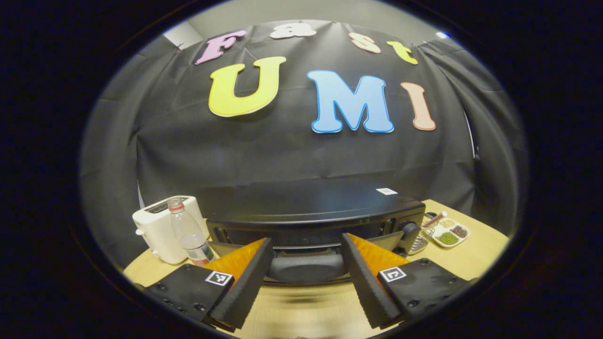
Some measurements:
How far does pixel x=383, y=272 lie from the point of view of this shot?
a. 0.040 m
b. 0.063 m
b
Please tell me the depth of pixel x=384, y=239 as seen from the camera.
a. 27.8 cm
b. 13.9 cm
b
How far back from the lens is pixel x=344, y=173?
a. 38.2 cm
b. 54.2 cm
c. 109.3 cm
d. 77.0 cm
b
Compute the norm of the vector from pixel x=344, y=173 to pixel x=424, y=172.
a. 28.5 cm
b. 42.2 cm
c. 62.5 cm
b
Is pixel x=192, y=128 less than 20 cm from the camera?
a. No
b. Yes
a
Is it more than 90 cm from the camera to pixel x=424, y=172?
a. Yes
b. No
b
